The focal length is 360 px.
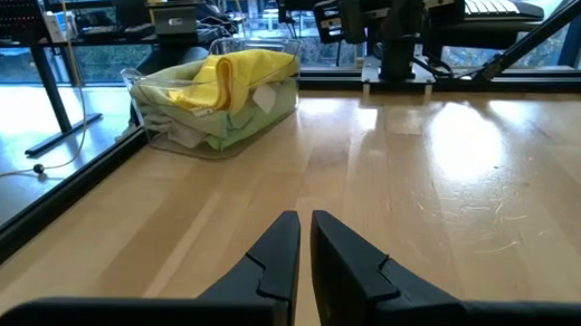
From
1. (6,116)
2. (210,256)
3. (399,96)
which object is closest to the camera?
(210,256)

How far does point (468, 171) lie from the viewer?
413 mm

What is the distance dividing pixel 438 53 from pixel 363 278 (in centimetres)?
74.2

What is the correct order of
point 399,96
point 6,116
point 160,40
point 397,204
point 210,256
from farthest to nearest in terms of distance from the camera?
point 6,116, point 160,40, point 399,96, point 397,204, point 210,256

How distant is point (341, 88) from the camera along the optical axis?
688mm

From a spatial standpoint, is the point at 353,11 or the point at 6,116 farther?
the point at 6,116

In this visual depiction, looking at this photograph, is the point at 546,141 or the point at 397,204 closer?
the point at 397,204

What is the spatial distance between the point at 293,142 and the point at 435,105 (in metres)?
0.260

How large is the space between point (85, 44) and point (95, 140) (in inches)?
34.68

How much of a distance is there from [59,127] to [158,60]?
99.7 centimetres

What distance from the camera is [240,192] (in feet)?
1.289

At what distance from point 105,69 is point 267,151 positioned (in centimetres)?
385.9

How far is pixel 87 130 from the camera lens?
109.11 inches

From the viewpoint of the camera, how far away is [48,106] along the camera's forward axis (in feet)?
10.832

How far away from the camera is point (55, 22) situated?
1912mm

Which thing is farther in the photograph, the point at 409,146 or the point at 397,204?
the point at 409,146

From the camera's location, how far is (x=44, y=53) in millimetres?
2381

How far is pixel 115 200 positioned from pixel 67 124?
9.215 feet

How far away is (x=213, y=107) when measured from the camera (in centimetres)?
44.8

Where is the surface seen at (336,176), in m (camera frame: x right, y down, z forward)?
(0.052, 0.016, 0.414)

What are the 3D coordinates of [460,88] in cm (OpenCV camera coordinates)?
(29.8, -13.0, 64.7)

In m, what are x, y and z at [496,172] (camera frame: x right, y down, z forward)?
(0.227, 0.011, 0.408)

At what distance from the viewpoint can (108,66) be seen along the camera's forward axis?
12.048 ft
